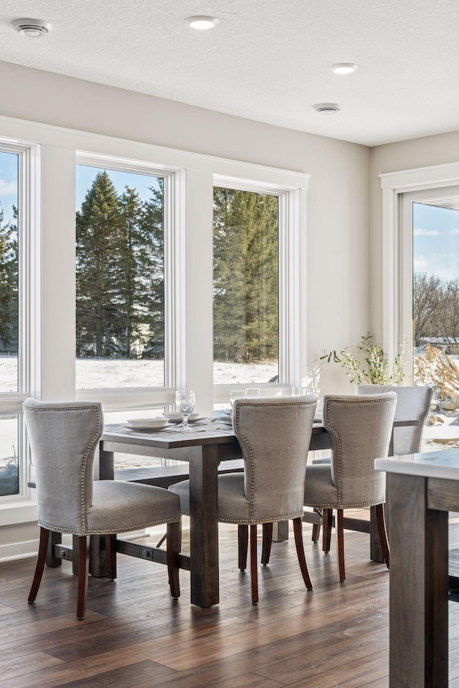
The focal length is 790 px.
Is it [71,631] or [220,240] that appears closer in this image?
[71,631]

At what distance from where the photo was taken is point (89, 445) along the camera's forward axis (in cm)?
338

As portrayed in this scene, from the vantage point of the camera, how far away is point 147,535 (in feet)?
16.8

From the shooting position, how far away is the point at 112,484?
383 cm

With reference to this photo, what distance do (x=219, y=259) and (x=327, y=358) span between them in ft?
4.08

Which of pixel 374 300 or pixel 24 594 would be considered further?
pixel 374 300

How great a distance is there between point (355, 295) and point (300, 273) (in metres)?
0.68

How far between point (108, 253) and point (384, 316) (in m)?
2.48

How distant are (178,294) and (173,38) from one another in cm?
178

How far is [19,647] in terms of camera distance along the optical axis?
10.0 ft

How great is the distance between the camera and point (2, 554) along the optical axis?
445 centimetres

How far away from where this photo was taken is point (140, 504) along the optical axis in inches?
138

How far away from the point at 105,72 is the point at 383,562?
3241 millimetres

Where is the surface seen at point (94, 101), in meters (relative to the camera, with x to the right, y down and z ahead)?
(-0.84, -1.50, 4.86)

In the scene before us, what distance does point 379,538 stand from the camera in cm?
432

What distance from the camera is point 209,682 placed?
2705mm

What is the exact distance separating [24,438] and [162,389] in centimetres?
103

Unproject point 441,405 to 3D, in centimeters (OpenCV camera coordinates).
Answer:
(166, 48, 614)

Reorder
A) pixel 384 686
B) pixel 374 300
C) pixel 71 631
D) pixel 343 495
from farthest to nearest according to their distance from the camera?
1. pixel 374 300
2. pixel 343 495
3. pixel 71 631
4. pixel 384 686

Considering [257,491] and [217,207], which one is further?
[217,207]

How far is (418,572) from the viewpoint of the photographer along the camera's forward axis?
206cm

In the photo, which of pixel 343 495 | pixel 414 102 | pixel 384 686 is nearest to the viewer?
pixel 384 686

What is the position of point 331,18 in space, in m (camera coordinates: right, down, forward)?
(0.50, -1.59, 3.85)
